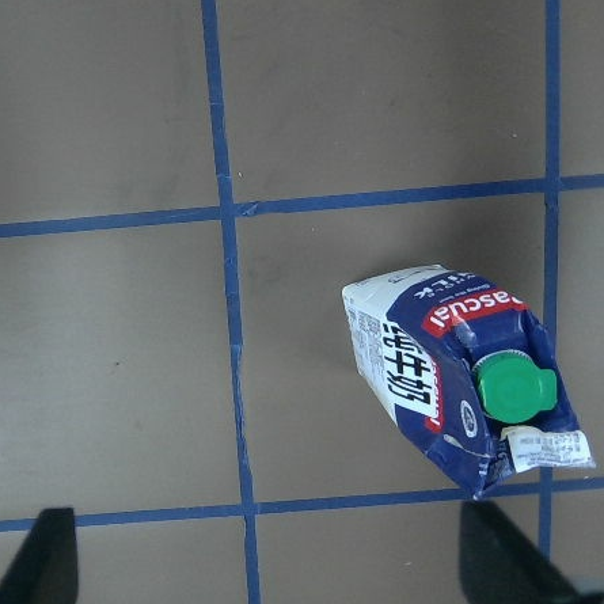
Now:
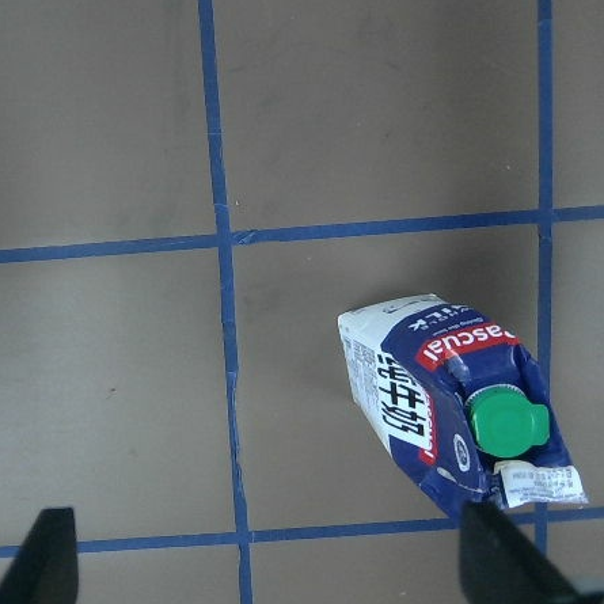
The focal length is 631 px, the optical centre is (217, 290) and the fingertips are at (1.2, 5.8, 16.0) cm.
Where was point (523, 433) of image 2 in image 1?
[531, 398]
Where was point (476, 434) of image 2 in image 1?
[483, 400]
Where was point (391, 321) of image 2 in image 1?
[396, 290]
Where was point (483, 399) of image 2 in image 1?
[491, 365]
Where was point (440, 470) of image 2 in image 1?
[447, 437]
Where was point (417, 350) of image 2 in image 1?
[423, 317]
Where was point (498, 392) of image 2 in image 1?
[506, 358]
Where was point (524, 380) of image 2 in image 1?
[532, 346]
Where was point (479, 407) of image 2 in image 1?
[486, 373]
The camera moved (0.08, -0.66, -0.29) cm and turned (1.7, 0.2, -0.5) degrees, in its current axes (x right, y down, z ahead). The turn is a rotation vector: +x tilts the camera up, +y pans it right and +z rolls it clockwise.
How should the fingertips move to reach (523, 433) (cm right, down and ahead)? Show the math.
Same point in image 1: (531, 398)
Lens distortion: small
Corrected for the turn = (531, 398) rotated by (-1.7, -0.2, 0.5) degrees = (529, 420)
Disparity in y = 420 - 433 = -13 px
Pixels from centre = 420 - 290 = 130 px
Depth = (focal length · move down - pixels from centre · move ahead) / disparity = (631 · (-0.66) - 130 · (-0.29)) / (-13) = (-416.46 - (-37.7)) / (-13) = -378.76 / (-13) = 29.1 cm
Right of the camera = (x - centre x) · depth / focal length = (523 - 217) · 29.1 / 631 = 14.1 cm
Down from the camera = (y - centre y) · depth / focal length = (433 - 290) · 29.1 / 631 = 6.6 cm
From the fingertips = (right, down, depth) - fingertips = (14.1, 6.6, 29.1) - (1.2, 5.8, 16.0) = (12.9, 0.8, 13.1) cm
Is that point where the fingertips would close? no
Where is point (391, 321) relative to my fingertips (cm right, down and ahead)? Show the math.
Same point in image 1: (396, 290)
Lens distortion: small
Corrected for the turn = (396, 290) rotated by (-1.7, -0.2, 0.5) degrees = (394, 310)
Disparity in y = 310 - 321 = -11 px
Pixels from centre = 310 - 290 = 20 px
Depth = (focal length · move down - pixels from centre · move ahead) / disparity = (631 · (-0.66) - 20 · (-0.29)) / (-11) = (-416.46 - (-5.8)) / (-11) = -410.66 / (-11) = 37.3 cm
Right of the camera = (x - centre x) · depth / focal length = (391 - 217) · 37.3 / 631 = 10.3 cm
Down from the camera = (y - centre y) · depth / focal length = (321 - 290) · 37.3 / 631 = 1.8 cm
From the fingertips = (right, down, depth) - fingertips = (10.3, 1.8, 37.3) - (1.2, 5.8, 16.0) = (9.1, -4.0, 21.3) cm
Is that point where the fingertips would close? no
